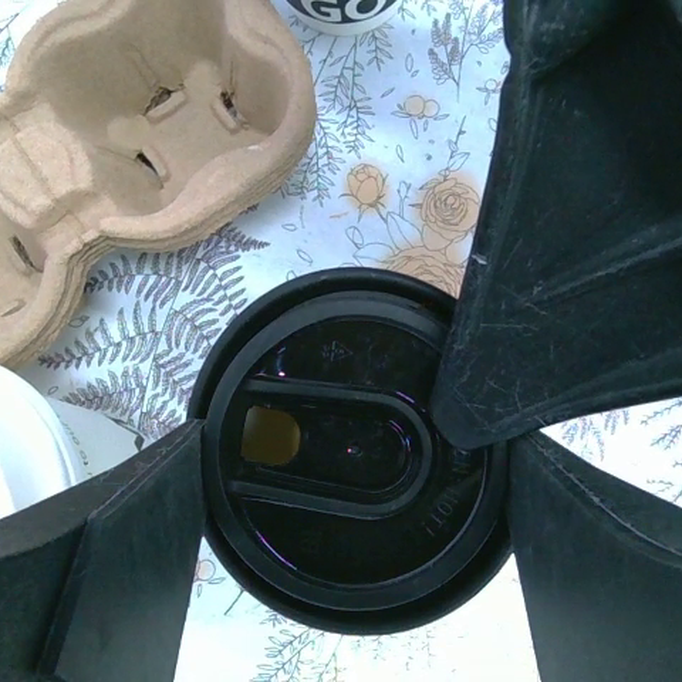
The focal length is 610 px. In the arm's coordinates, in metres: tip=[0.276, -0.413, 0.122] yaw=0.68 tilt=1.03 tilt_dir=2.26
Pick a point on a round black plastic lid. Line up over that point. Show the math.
Round black plastic lid: pixel (360, 533)
Going straight down, the gripper lands at: (360, 424)
Offset right in the picture ~ 0.000 m
Offset up in the picture ~ -0.025 m
Picture right, in the arm's axes = (cos(yaw), sin(yaw)) = (cos(0.68), sin(0.68)) = (0.778, 0.629)
Picture up, in the arm's axes = (-sin(yaw), cos(yaw)) = (-0.629, 0.778)
Move = offset right * picture right + offset up * picture up = 0.000 * (0.778, 0.629) + (-0.025) * (-0.629, 0.778) = (0.016, -0.019) m
Goal = tip + move = (0.276, -0.413) + (0.016, -0.019) = (0.292, -0.432) m
Distance to move = sqrt(0.016**2 + (-0.019)**2) = 0.025 m
Lined up to begin with (within 0.02 m)? 0.025 >= 0.02, so no
